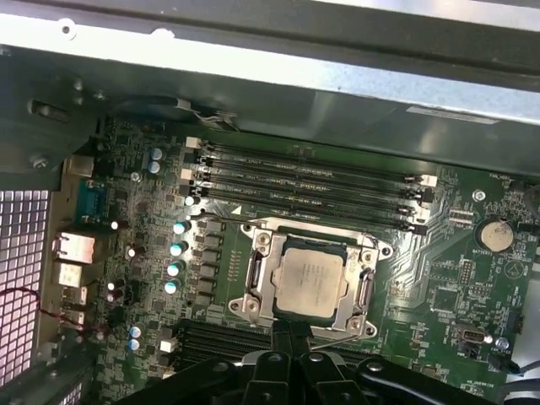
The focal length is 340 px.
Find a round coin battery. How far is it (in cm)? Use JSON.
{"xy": [494, 234], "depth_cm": 21.4}
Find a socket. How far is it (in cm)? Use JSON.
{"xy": [257, 274], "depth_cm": 22.7}
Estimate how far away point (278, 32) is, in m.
0.074
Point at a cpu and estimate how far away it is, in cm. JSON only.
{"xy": [310, 283], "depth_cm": 22.2}
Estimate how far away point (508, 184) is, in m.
0.218
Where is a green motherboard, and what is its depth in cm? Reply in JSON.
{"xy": [439, 287], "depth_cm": 22.5}
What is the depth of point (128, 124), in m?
0.232
